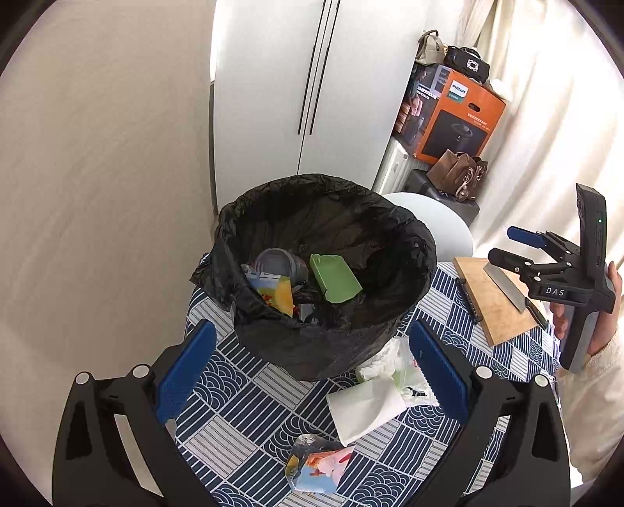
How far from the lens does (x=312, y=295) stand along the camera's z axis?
38.5 cm

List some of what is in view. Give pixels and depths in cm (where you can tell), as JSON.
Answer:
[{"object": "knife", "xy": [507, 288], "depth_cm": 49.4}, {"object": "blue patterned tablecloth", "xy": [241, 413], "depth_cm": 26.6}, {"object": "yellow wrapper", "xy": [274, 292], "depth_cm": 28.7}, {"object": "grey can", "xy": [281, 263], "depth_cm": 33.1}, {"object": "black bag", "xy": [273, 187], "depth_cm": 31.3}, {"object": "colourful wrapper", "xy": [318, 464]}]

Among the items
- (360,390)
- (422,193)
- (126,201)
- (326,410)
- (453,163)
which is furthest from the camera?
(422,193)

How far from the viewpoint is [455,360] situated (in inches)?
2.91

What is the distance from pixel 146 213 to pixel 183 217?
31.6 centimetres

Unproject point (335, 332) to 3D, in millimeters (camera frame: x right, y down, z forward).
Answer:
(19, 62, 183)

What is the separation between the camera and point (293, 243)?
1.322ft

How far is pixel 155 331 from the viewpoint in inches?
22.15

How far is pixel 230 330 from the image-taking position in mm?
347

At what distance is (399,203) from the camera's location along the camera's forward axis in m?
0.59

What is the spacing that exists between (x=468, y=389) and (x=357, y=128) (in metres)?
1.36

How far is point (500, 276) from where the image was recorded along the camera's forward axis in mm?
522

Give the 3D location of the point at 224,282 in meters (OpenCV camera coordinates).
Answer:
(-0.084, 0.028, 0.222)

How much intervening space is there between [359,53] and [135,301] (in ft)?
4.38

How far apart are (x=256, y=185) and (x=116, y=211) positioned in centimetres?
107.6

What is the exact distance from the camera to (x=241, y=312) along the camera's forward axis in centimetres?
21.4

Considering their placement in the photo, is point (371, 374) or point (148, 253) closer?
point (371, 374)

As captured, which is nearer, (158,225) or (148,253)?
(148,253)
